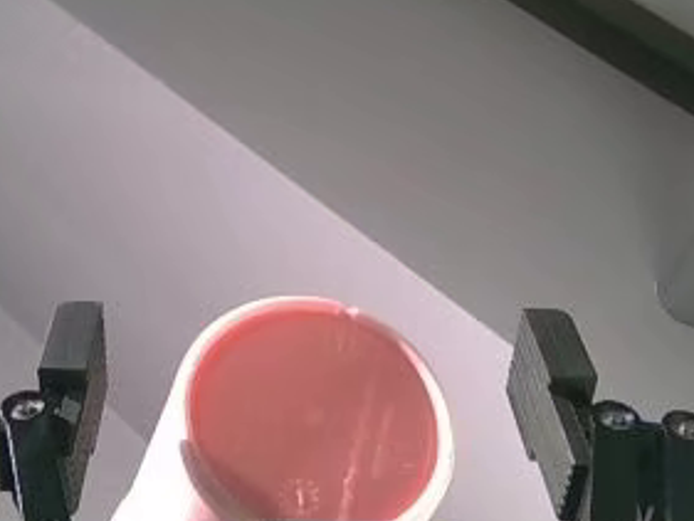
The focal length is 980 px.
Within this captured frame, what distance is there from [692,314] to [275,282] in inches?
12.47

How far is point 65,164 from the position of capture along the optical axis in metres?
0.888

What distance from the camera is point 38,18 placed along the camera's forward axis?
78.9 cm

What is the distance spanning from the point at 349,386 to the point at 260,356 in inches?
0.66

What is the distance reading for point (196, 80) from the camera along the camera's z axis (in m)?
0.755

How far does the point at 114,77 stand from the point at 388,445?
66.1 centimetres

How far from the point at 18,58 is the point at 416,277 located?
1.362ft

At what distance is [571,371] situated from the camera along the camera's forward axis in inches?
6.43

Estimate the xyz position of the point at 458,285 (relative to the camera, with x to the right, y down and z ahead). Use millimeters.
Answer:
(77, 17, 707)

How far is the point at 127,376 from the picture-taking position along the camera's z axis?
1049 mm

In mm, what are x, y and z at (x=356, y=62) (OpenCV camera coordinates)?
(7, -167, 823)

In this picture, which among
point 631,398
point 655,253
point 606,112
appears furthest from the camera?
point 606,112

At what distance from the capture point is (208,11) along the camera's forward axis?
0.808 m

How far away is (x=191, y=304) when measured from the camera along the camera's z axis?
0.893 metres

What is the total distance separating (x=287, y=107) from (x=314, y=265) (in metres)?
0.127

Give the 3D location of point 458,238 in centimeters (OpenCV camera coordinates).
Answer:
(8.1, -1.7, 73.5)

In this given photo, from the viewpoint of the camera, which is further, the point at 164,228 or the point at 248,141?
the point at 164,228

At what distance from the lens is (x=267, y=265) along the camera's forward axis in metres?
0.793

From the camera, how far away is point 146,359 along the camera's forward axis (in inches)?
39.24

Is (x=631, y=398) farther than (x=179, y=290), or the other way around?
(x=179, y=290)

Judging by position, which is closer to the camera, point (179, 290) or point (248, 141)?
point (248, 141)

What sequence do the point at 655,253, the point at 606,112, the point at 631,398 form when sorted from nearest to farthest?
the point at 631,398
the point at 655,253
the point at 606,112

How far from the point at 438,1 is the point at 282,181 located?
0.298m
